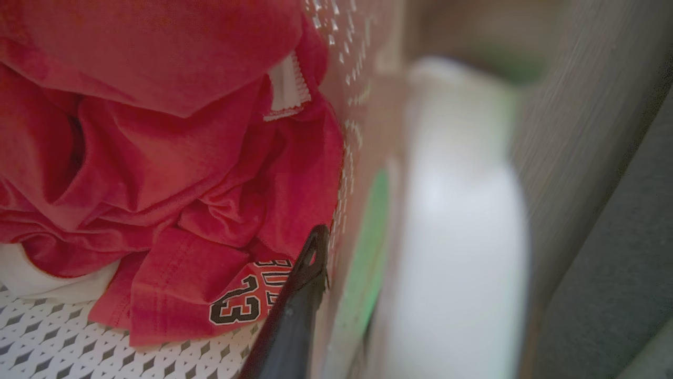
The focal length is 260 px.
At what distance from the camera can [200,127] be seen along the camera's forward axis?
108 mm

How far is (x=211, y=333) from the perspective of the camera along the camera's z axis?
0.153m

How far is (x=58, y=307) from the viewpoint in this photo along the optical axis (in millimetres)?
143

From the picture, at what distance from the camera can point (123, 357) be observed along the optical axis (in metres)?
0.138

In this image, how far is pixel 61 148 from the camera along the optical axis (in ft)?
0.361

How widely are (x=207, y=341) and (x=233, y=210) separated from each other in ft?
0.290

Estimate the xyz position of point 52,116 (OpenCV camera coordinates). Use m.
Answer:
(-0.123, -0.031, 0.108)

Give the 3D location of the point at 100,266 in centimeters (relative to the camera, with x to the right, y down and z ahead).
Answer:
(-13.3, 4.4, 14.3)

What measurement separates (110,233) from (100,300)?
0.129 ft

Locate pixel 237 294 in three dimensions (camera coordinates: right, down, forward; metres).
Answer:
(-0.059, 0.064, 0.156)

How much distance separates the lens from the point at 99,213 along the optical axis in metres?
0.129

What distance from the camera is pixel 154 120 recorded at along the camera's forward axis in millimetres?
106

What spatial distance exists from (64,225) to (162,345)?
0.083 metres

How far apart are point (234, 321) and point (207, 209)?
0.228 ft

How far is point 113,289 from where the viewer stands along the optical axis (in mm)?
145

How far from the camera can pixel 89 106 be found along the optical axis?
0.113 metres

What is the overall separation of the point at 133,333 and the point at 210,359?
0.145 feet

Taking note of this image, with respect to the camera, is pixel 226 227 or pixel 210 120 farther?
pixel 226 227

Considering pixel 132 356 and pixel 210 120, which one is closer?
pixel 210 120

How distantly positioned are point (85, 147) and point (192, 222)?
59mm

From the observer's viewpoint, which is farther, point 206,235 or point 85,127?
point 206,235
